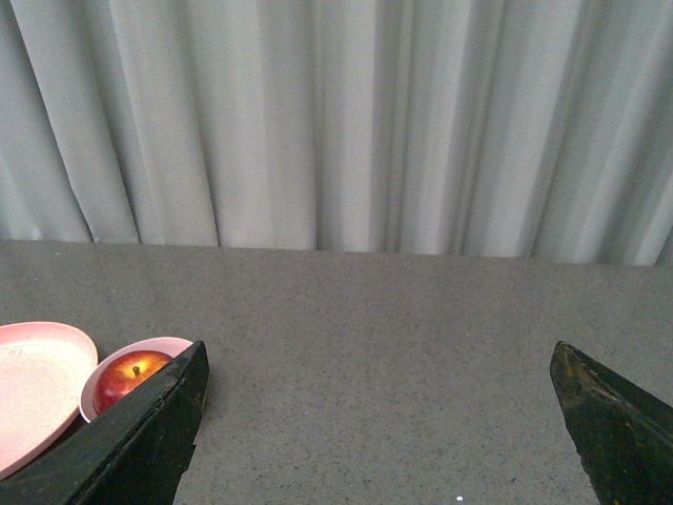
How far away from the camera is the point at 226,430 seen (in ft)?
1.382

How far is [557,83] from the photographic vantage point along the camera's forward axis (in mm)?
588

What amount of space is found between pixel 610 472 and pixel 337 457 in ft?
1.152

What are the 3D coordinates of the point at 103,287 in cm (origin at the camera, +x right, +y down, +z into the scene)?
(-36.1, 4.7, 64.3)

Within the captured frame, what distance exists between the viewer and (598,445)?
3.29 inches

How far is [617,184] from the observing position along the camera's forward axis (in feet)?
2.160

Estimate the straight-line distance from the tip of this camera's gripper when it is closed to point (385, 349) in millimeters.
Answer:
437

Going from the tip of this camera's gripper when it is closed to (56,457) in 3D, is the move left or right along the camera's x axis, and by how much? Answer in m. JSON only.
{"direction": "left", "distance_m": 0.051}

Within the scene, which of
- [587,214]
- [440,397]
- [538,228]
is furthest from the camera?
[538,228]

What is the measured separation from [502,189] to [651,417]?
2.208ft

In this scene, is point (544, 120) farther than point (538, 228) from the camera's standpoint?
No

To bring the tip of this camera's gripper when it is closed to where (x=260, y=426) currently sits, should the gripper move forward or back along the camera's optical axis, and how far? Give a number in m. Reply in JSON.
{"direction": "forward", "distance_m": 0.325}

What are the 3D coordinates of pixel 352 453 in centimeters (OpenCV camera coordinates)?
(1.5, 18.8, 39.8)

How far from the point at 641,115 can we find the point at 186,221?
72.8 cm

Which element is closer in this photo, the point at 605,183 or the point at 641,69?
the point at 641,69

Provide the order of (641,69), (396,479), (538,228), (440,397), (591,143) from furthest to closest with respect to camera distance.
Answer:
(538,228), (591,143), (641,69), (440,397), (396,479)

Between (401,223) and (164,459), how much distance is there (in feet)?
2.289

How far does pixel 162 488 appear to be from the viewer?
0.079 m

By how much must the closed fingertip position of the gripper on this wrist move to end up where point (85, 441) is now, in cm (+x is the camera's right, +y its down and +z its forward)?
(-4.8, 0.7, -3.4)

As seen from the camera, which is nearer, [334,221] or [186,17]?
[186,17]

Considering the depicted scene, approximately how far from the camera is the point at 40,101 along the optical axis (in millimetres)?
630

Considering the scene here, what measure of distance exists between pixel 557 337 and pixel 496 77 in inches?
15.17

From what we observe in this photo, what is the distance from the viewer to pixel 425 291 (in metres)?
0.636

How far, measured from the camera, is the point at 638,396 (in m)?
0.078

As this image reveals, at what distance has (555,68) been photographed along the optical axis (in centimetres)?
57.9

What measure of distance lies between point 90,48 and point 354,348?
572mm

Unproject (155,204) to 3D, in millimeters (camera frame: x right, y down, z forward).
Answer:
(-308, -90, 706)
